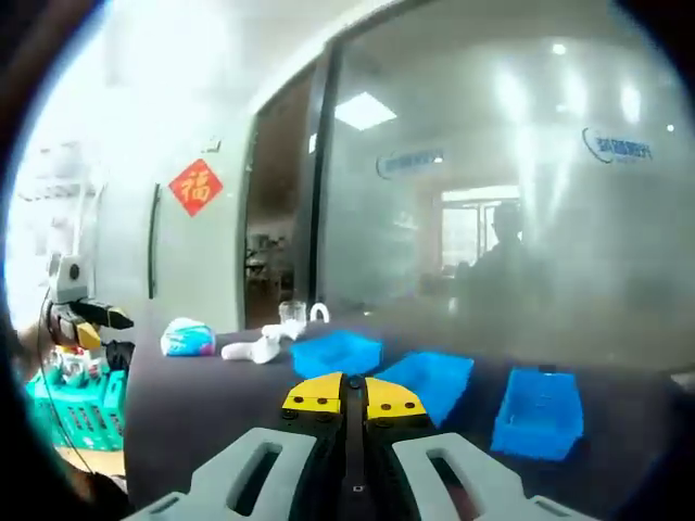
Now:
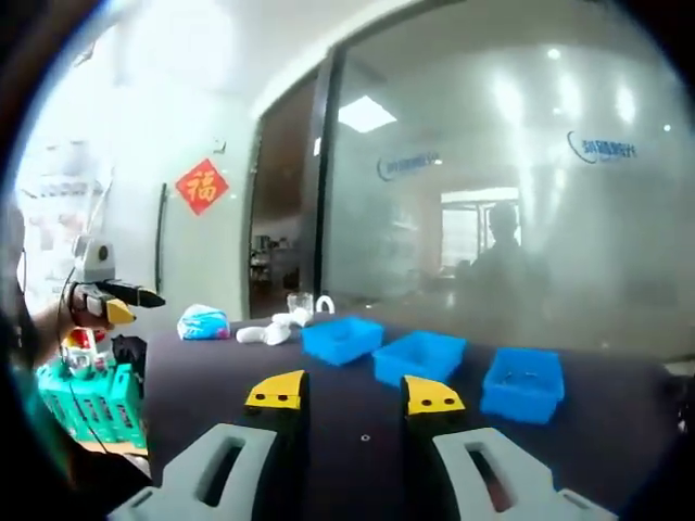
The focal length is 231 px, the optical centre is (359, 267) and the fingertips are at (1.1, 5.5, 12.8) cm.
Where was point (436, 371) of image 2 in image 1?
[440, 397]
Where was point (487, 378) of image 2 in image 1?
[500, 411]
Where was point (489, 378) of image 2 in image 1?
[503, 411]
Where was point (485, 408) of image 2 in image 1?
[498, 444]
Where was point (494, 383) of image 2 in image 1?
[509, 421]
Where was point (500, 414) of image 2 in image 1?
[514, 451]
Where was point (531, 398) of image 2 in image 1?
[548, 435]
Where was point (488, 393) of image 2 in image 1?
[500, 427]
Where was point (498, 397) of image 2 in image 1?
[513, 435]
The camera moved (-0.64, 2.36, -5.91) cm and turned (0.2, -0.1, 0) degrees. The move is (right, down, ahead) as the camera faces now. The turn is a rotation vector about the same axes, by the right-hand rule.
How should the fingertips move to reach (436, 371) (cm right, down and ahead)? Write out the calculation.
Same point in image 1: (440, 397)
Lens distortion: too large to triangulate
Depth ≈ 30.5 cm
Right of the camera ≈ 11.3 cm
Down from the camera ≈ 15.4 cm
From the fingertips = (right, down, depth) - fingertips = (11.3, 15.4, 30.5) - (1.1, 5.5, 12.8) = (10.2, 9.9, 17.7) cm
Between the fingers? no
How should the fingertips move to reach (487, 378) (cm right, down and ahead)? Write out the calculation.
Same point in image 1: (500, 411)
Lens distortion: too large to triangulate
Depth ≈ 25.6 cm
Right of the camera ≈ 17.5 cm
Down from the camera ≈ 15.2 cm
From the fingertips = (right, down, depth) - fingertips = (17.5, 15.2, 25.6) - (1.1, 5.5, 12.8) = (16.4, 9.7, 12.8) cm
Between the fingers? no
